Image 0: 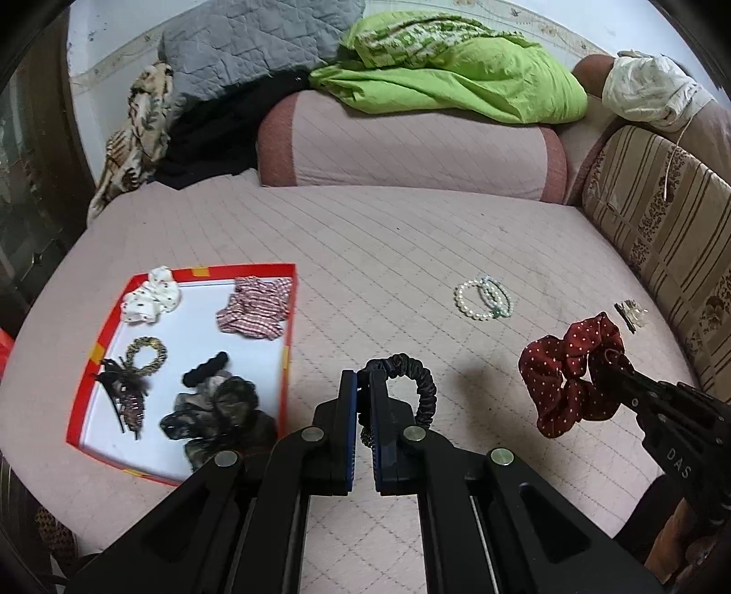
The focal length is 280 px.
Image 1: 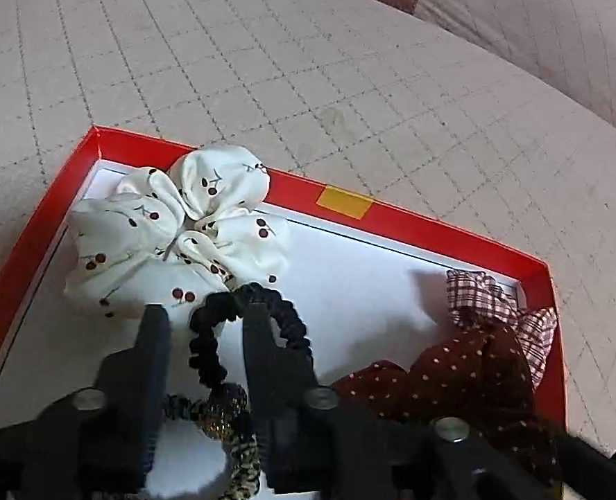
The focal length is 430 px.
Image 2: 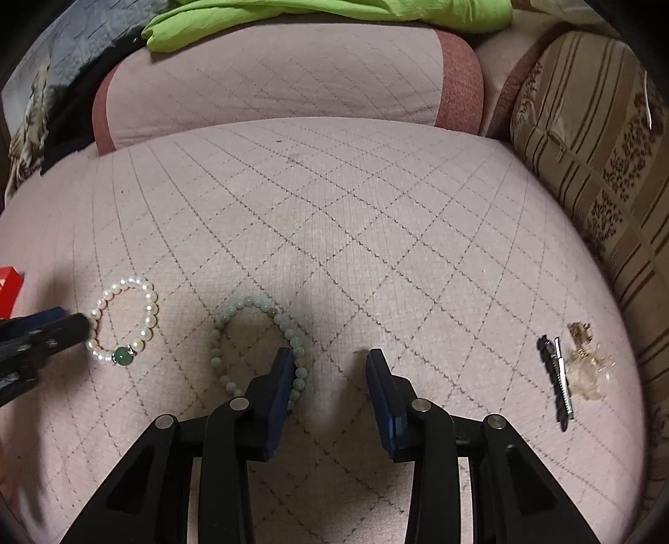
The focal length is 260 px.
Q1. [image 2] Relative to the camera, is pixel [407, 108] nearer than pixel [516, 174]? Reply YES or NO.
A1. NO

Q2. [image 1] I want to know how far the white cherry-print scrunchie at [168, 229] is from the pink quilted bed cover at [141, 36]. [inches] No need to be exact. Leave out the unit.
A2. 7

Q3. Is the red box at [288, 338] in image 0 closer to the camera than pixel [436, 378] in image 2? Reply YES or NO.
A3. NO

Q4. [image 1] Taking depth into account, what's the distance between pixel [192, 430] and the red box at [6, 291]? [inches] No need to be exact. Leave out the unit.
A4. 4

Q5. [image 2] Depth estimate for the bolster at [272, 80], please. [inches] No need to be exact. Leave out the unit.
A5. 11

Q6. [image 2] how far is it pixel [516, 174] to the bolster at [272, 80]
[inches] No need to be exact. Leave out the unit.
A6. 15

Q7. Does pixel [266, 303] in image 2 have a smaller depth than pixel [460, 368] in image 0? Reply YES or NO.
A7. YES

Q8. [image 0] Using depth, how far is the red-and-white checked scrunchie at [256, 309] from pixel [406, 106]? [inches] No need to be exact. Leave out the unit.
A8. 20

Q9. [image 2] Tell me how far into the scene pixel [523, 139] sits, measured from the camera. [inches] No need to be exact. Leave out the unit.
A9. 11

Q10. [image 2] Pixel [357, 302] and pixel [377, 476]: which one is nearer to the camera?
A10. pixel [377, 476]

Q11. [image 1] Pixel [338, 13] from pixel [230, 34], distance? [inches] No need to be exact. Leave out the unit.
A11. 5

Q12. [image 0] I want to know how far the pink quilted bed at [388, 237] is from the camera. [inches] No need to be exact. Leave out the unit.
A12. 17

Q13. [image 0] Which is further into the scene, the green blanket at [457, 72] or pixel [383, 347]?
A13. green blanket at [457, 72]

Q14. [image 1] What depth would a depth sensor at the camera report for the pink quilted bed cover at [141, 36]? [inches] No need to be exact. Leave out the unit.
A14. 10

